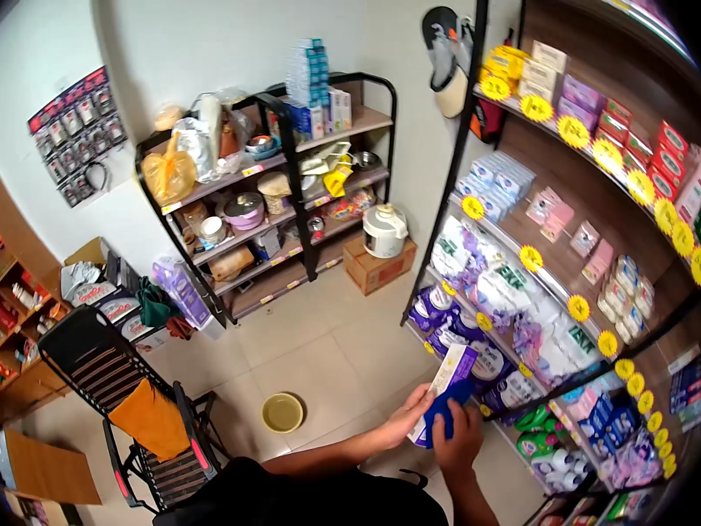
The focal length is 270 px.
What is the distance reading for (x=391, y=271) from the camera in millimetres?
1887

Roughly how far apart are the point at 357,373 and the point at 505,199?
136.9 centimetres

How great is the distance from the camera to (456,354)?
0.45 m

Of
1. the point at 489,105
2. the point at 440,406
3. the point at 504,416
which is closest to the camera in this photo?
the point at 440,406

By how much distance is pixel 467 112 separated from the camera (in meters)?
0.70

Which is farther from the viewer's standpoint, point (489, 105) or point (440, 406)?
point (489, 105)

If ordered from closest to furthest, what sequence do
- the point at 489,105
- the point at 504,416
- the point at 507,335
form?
the point at 489,105
the point at 507,335
the point at 504,416

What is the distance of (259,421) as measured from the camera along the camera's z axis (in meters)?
1.36

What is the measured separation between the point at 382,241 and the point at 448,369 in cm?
126.3

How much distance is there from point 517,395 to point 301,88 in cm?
199.3

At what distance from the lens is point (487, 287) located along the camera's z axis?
1.02m

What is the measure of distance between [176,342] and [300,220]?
134.9 centimetres

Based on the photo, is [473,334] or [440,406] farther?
[473,334]

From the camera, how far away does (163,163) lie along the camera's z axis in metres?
0.83

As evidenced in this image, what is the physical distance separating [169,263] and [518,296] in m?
1.70

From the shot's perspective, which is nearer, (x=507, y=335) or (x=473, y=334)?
(x=507, y=335)

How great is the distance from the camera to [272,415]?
4.469ft

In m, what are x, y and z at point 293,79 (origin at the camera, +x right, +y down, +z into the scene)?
(-0.270, -0.913, 1.083)

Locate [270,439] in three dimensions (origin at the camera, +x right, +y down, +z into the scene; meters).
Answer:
(-0.466, 1.074, 1.315)

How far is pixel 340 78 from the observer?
1440mm

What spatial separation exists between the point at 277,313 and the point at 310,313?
247 millimetres

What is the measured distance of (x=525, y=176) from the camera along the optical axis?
2.668ft

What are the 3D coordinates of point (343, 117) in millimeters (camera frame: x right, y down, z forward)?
(-28, -741, 1228)
